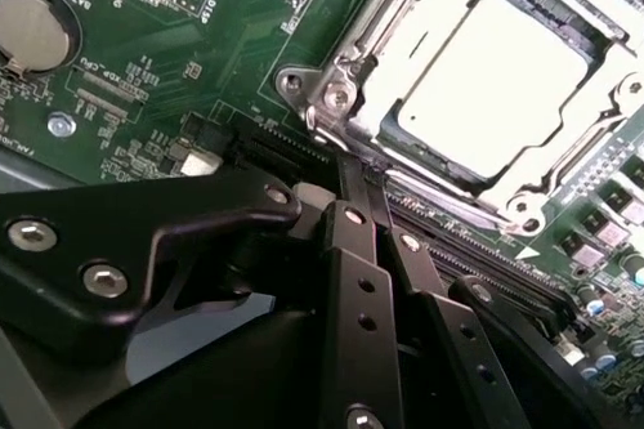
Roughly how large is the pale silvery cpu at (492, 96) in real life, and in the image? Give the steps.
Actual size ≈ 4.2 cm
Endpoints: (449, 158), (543, 26)
Size in pixels = √((543 − 449)² + (158 − 26)²) = 162 px
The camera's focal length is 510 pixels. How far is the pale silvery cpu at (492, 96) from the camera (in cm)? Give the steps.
Depth = focal length × actual size / size in pixels = 510 × 4.2 / 162 = 13.2 cm
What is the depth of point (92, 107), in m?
0.149
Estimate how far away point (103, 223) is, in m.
0.079
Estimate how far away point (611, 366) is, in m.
0.213
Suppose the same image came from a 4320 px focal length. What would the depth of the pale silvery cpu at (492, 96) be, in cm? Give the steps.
Depth = focal length × actual size / size in pixels = 4320 × 4.2 / 162 = 112.0 cm
